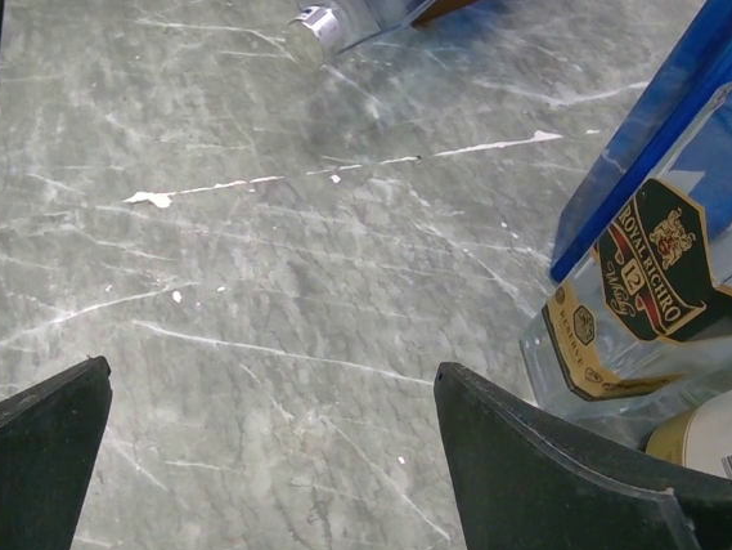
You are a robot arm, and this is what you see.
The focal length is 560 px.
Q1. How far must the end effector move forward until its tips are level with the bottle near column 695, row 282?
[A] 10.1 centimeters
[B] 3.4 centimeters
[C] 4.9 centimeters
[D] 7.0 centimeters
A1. C

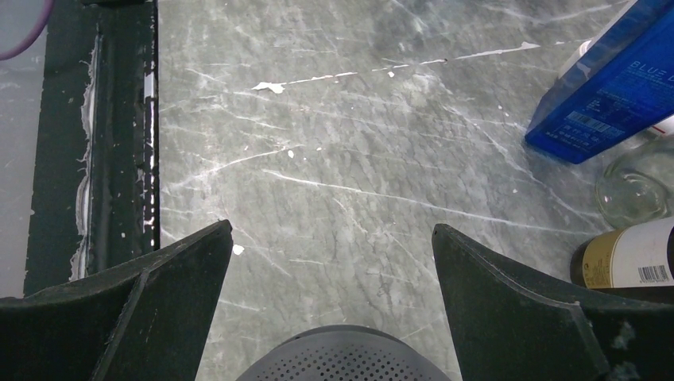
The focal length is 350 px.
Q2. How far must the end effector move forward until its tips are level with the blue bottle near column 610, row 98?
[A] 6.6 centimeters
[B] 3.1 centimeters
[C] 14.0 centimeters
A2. C

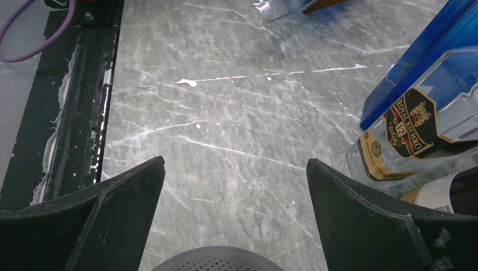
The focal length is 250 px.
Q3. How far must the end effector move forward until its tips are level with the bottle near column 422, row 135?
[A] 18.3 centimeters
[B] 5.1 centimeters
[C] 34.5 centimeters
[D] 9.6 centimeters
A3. B

